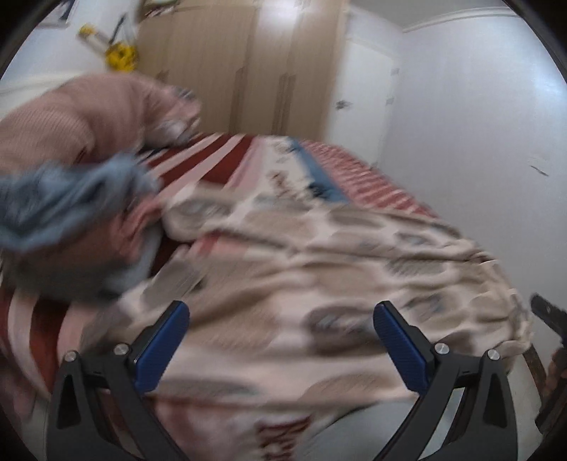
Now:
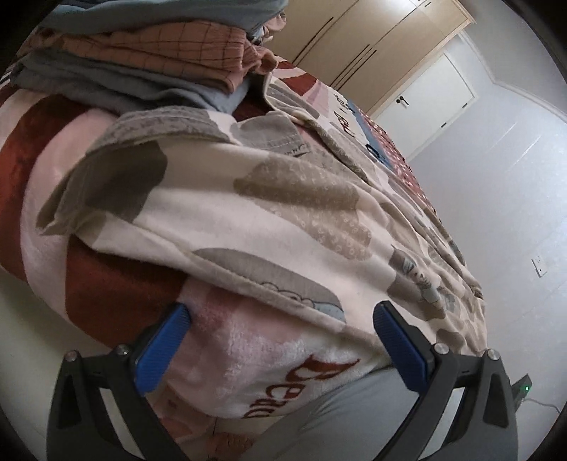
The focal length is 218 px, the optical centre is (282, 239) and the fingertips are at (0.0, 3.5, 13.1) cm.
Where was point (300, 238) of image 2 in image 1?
[201, 356]
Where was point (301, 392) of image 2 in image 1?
[292, 444]
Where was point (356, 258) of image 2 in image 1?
[259, 348]
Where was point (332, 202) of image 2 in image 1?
[236, 308]
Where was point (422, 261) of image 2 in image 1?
[368, 294]
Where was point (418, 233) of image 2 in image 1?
[368, 259]
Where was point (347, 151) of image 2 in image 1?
[266, 228]
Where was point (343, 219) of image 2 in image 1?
[252, 315]
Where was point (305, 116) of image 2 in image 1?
[214, 224]
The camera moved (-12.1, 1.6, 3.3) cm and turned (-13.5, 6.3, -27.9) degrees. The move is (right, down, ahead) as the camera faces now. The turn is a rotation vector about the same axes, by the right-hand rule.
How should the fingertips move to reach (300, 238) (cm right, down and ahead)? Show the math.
Same point in image 1: (201, 356)
Lens distortion: too large to triangulate
Depth by eye ≈ 13.0 cm
Right of the camera = (x − centre x) × depth ÷ focal length = (300 − 282) × 13.0 ÷ 218 = 1.1 cm
Down from the camera = (y − centre y) × depth ÷ focal length = (238 − 239) × 13.0 ÷ 218 = -0.1 cm
From the fingertips = (right, down, depth) − fingertips = (1.1, -0.1, 13.0) − (0.0, 3.5, 13.1) = (1.1, -3.6, -0.1) cm
If I closed now, would that point be between the fingertips? no
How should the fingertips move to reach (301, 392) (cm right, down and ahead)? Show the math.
Same point in image 1: (292, 444)
Lens distortion: too large to triangulate
Depth by eye ≈ 15.0 cm
Right of the camera ≈ 1.6 cm
Down from the camera ≈ 13.0 cm
From the fingertips = (right, down, depth) − fingertips = (1.6, 13.0, 15.0) − (0.0, 3.5, 13.1) = (1.6, 9.5, 1.9) cm
If I closed now, would that point be between the fingertips? no
